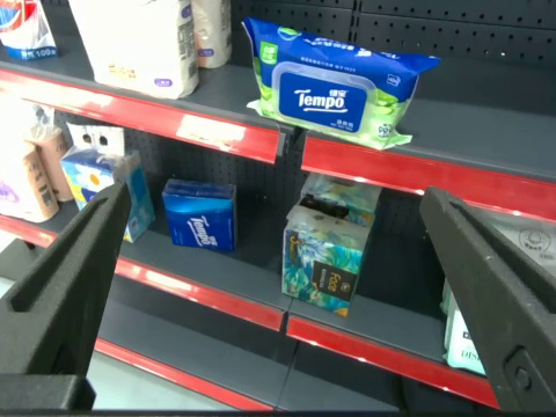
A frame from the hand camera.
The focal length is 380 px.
The camera is separated from the spot at <90, 81> by 53.7 cm.
The camera is separated from the spot at <141, 364> by 115.2 cm.
The camera is separated from the spot at <111, 175> by 75.6 cm.
The camera is separated from the spot at <434, 317> by 74.5 cm.
The camera is separated from the spot at <361, 140> by 43.7 cm.
The camera is separated from the spot at <395, 328> by 72.4 cm.
The spot at <177, 389> and the spot at <361, 140> sit about 98.9 cm from each other.
Relative to the camera, the spot at <177, 389> sits at a depth of 110.0 cm.
